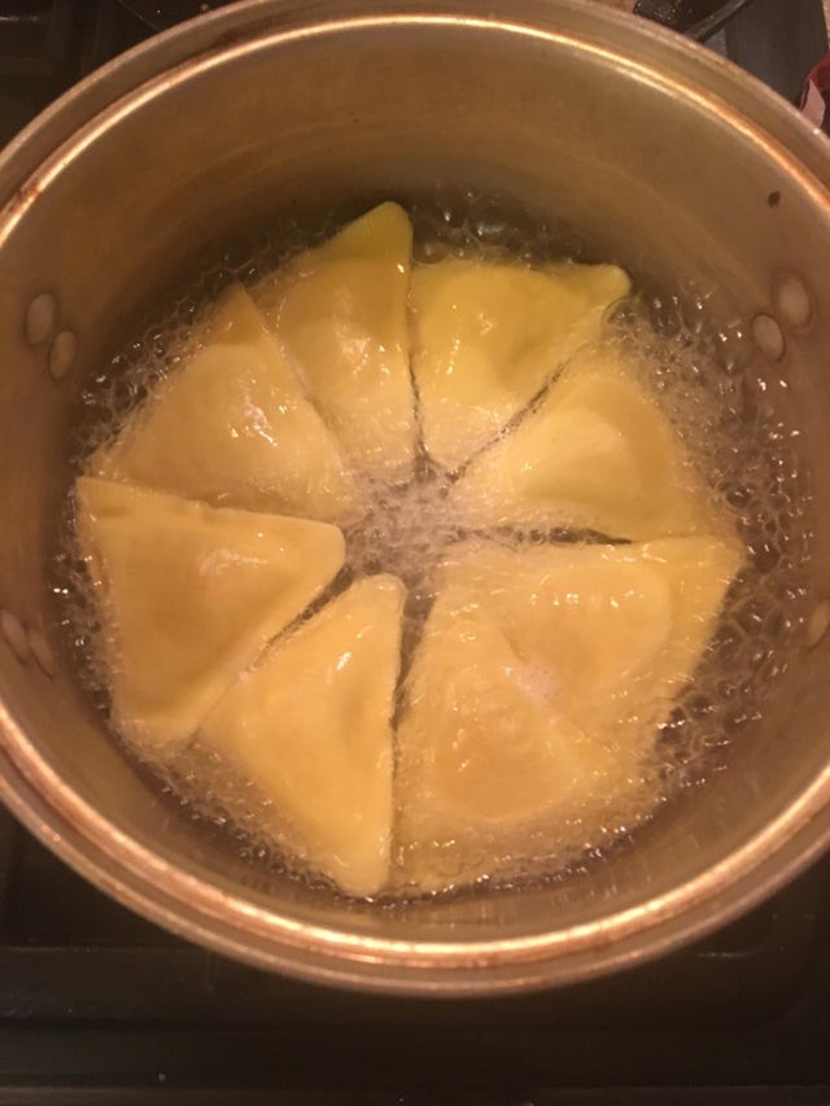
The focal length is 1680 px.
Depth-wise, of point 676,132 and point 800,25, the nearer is point 676,132.
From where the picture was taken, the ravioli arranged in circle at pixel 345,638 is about 367 millimetres away.
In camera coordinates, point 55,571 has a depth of 368 millimetres.
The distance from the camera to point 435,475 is 390 millimetres.
